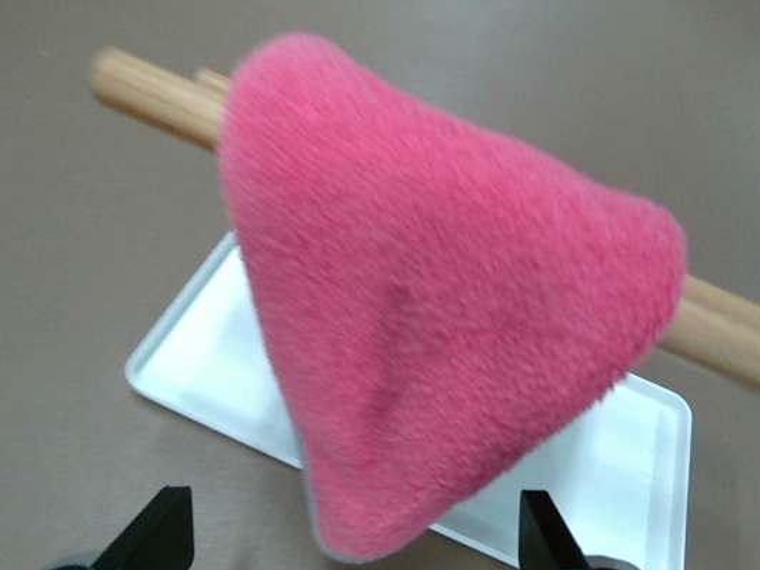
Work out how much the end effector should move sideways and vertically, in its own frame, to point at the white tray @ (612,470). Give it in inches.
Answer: right by 4.2, down by 1.0
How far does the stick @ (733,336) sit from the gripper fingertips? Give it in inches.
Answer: 4.3
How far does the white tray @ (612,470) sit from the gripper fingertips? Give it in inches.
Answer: 5.3
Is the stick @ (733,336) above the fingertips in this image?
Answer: yes
